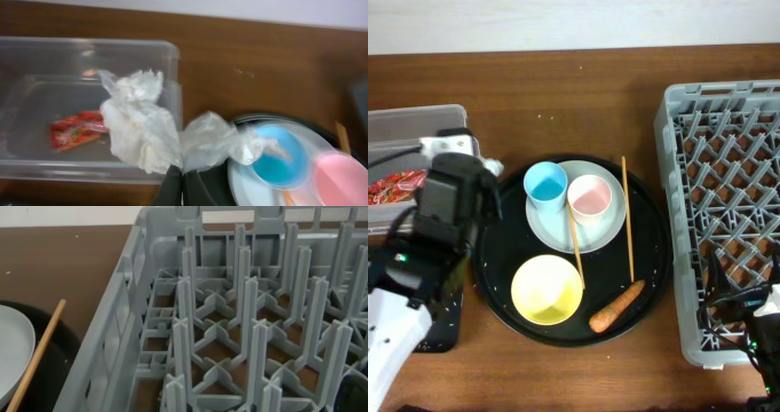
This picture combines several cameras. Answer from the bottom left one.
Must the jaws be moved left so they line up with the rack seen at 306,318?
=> No
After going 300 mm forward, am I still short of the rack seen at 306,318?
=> No
